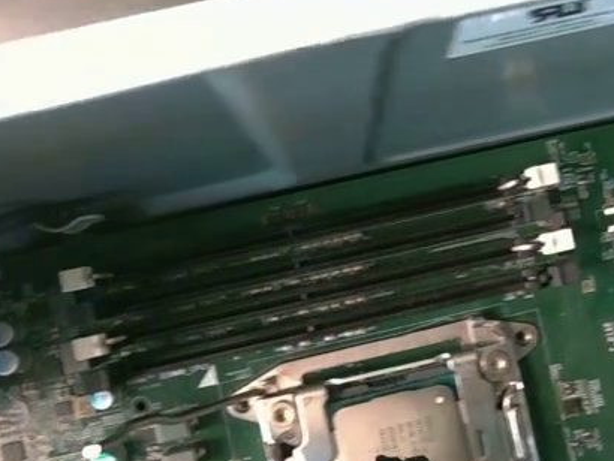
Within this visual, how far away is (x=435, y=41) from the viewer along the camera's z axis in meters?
0.09

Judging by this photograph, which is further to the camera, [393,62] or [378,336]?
[378,336]

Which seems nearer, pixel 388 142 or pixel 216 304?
pixel 388 142

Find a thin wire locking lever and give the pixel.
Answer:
(195, 412)

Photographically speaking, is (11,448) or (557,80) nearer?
(557,80)

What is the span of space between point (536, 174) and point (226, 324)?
0.11m

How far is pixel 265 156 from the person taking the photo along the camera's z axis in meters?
0.15

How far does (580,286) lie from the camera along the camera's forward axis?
18.7 centimetres

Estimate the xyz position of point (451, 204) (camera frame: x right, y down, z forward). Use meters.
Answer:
(0.047, -0.008, 0.189)

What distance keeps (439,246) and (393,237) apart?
15 millimetres

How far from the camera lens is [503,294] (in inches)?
7.36

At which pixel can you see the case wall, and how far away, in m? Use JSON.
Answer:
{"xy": [340, 80], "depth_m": 0.100}

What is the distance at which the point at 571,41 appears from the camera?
0.10 metres

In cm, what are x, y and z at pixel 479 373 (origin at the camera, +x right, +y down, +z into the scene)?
(5.5, 4.5, 18.2)

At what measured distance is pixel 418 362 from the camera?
0.19 m

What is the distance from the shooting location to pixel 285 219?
19.4cm

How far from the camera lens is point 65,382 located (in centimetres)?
19.7

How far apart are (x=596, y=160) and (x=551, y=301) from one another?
4.9cm

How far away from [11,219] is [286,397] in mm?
93
